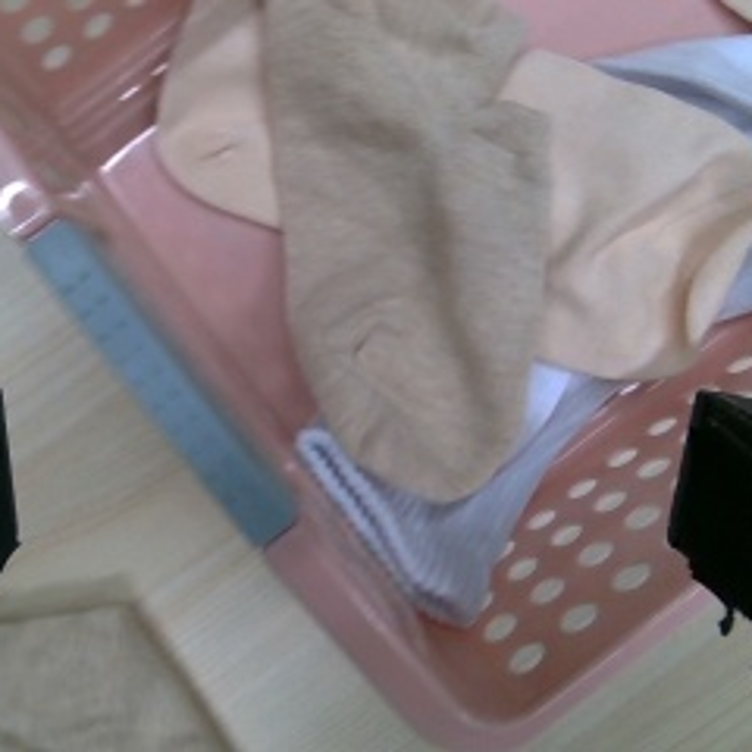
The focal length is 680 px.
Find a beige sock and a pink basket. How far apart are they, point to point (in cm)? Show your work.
Beige sock: pixel (408, 158), depth ~ 19.6 cm
Pink basket: pixel (36, 70), depth ~ 19.4 cm
Gap across the image ~ 11.0 cm
Depth gap = 19.6 - 19.4 = 0.2 cm
Distance = sqrt(gap across the image**2 + depth gap**2) = sqrt(11.0**2 + 0.2**2) = 11.0 cm
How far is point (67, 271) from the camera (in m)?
0.138
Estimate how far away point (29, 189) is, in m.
0.137
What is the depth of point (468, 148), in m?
0.190
